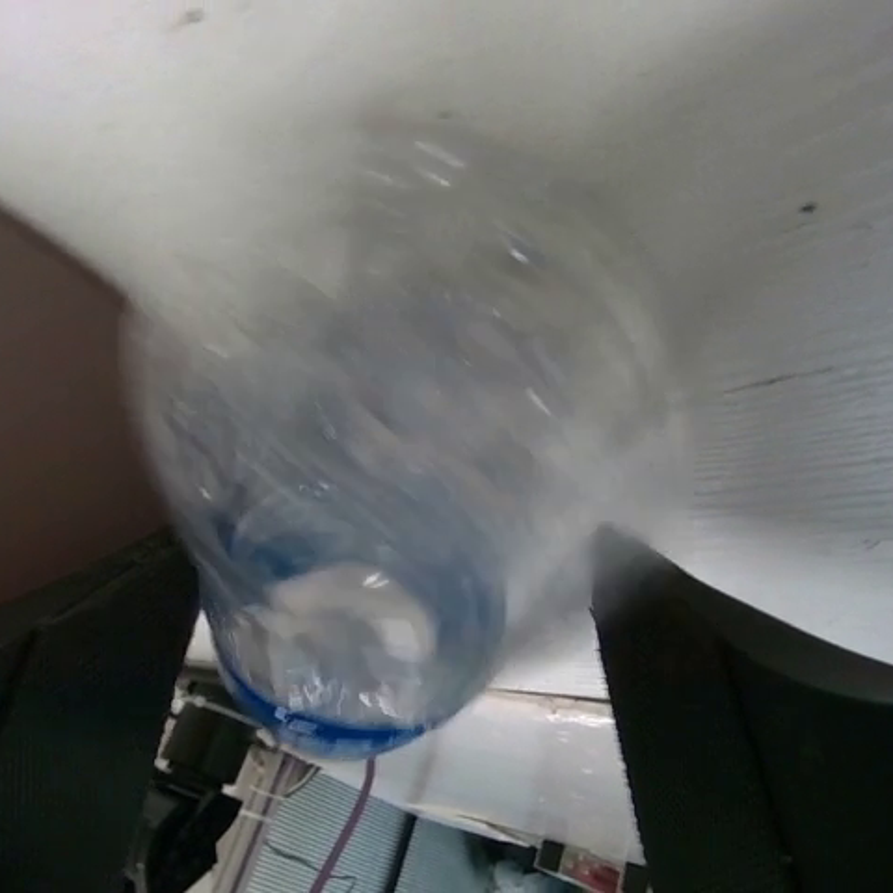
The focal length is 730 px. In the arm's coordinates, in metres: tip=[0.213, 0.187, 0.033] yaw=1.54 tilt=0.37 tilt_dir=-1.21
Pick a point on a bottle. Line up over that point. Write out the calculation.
Bottle: pixel (395, 438)
Spot straight below the gripper: (395, 538)
Error right in the image ≈ -0.003 m
Error up in the image ≈ 0.025 m
Image right, in the arm's axes = (cos(yaw), sin(yaw)) = (cos(1.54), sin(1.54)) = (0.031, 1.000)
Image up, in the arm's axes = (-sin(yaw), cos(yaw)) = (-1.000, 0.031)
Move = error right × image right + error up × image up = -0.003 × (0.031, 1.000) + 0.025 × (-1.000, 0.031) = (-0.025, -0.002) m
Goal = tip + move = (0.213, 0.187) + (-0.025, -0.002) = (0.188, 0.185) m
Distance to move = √((-0.025)² + (-0.002)²) = 0.025 m
Lined up to begin with (within 0.02 m)? 0.025 ≥ 0.02, so no
